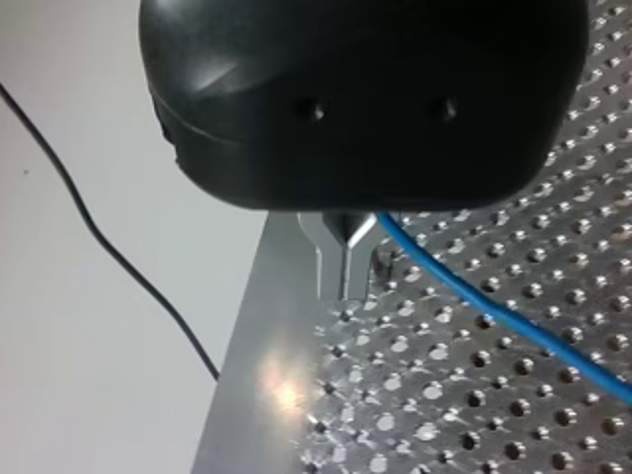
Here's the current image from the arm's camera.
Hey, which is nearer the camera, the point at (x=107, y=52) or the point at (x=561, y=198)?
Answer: point at (x=561, y=198)
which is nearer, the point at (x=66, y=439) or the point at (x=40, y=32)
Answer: point at (x=66, y=439)
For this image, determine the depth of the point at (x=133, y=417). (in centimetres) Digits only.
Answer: 102.9
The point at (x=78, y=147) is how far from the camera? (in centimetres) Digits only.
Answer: 130.0
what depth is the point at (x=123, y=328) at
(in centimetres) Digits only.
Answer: 110.5
